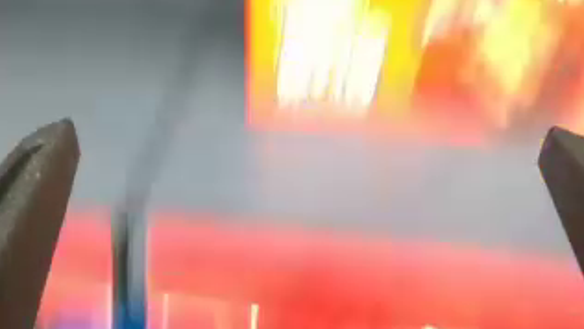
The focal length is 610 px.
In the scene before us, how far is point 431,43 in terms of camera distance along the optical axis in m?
0.278

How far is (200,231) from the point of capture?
24.1 cm

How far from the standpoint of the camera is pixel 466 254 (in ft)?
0.754

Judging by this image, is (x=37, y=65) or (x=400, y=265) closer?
(x=400, y=265)

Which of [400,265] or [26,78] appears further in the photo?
[26,78]

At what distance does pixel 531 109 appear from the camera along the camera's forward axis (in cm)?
28.7

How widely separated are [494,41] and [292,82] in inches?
3.76

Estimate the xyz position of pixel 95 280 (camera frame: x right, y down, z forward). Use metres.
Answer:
(-0.085, 0.050, 0.256)

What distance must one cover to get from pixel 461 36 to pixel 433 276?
0.110 metres

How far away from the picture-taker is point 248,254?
241mm

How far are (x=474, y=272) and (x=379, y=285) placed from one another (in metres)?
0.036

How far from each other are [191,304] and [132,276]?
28mm

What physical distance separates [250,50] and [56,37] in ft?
0.361

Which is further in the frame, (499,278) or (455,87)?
(455,87)

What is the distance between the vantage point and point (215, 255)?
24.4cm

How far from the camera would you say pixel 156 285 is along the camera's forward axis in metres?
0.254

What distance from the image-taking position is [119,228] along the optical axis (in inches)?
9.72

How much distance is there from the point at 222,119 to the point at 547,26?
0.486 feet

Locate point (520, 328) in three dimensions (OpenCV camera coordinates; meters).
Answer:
(0.089, 0.064, 0.239)

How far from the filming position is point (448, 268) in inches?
9.17

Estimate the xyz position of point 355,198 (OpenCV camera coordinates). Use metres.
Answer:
(0.025, 0.014, 0.242)
